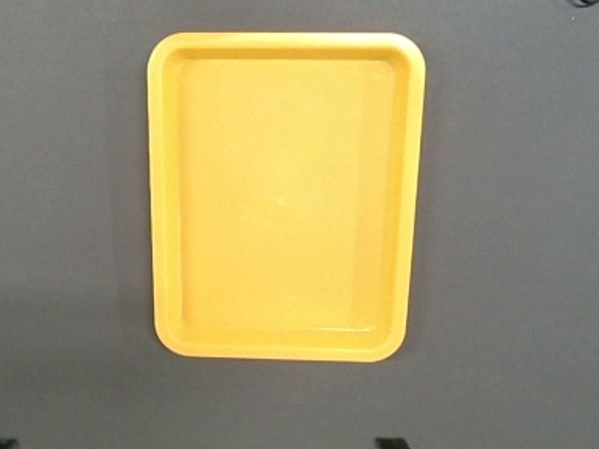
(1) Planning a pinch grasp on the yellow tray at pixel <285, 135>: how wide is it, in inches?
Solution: 10.4 in
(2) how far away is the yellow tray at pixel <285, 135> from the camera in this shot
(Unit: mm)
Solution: 615 mm
